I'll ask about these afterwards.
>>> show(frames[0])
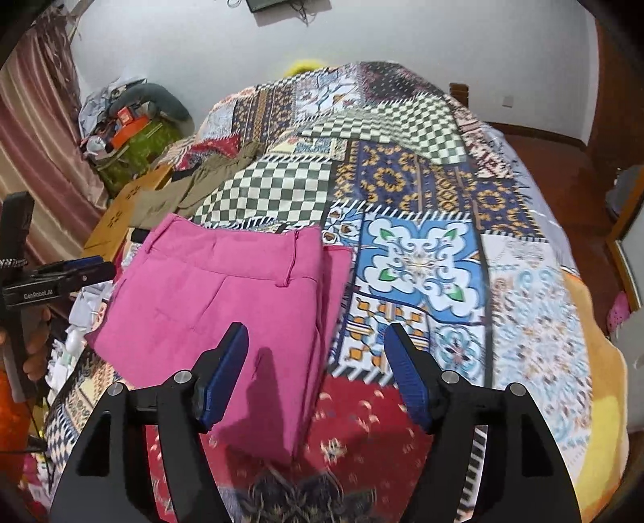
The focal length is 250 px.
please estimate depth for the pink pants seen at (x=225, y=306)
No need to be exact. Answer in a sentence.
In camera coordinates, the pink pants seen at (x=225, y=306) have a depth of 7 inches.
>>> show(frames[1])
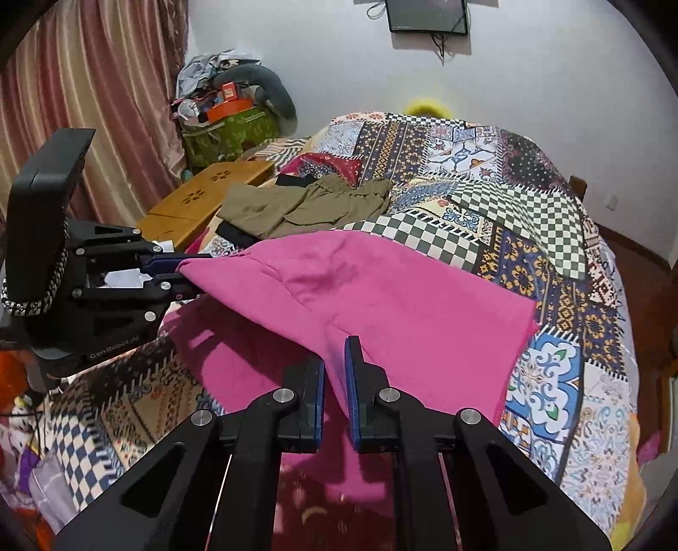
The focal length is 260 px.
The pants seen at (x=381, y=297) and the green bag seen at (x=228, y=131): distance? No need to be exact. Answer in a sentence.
Measured in 3D, the distance from the pants seen at (x=381, y=297) to the green bag seen at (x=228, y=131) is 60 inches.
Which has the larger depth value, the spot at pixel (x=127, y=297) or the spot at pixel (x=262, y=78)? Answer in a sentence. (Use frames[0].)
Looking at the spot at pixel (x=127, y=297) and the spot at pixel (x=262, y=78), the one further back is the spot at pixel (x=262, y=78).
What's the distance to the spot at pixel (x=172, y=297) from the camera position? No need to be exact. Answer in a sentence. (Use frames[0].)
Along the camera's viewing axis, the spot at pixel (x=172, y=297) is 7 inches out.
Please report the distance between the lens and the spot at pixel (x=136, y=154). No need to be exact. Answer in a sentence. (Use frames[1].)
The camera's distance to the spot at pixel (x=136, y=154) comes out to 46 inches.
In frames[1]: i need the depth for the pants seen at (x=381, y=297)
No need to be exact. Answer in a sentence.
The pants seen at (x=381, y=297) have a depth from the camera of 8 inches.
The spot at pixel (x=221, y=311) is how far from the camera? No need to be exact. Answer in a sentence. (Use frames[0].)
Seen from the camera, the spot at pixel (x=221, y=311) lies at a depth of 6 inches.
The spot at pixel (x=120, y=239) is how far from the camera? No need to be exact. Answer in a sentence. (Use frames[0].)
The spot at pixel (x=120, y=239) sits 21 inches from the camera.
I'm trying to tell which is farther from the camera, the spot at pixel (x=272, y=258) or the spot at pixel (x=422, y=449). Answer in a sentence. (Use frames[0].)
For the spot at pixel (x=272, y=258) versus the spot at pixel (x=422, y=449), the deeper object is the spot at pixel (x=272, y=258).
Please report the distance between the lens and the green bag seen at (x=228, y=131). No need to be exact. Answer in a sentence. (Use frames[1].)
The estimated depth of the green bag seen at (x=228, y=131) from the camera is 50 inches.
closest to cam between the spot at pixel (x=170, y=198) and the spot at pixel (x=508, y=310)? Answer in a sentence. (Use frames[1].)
When the spot at pixel (x=170, y=198) and the spot at pixel (x=508, y=310) are compared by distance to the camera, the closer is the spot at pixel (x=508, y=310).
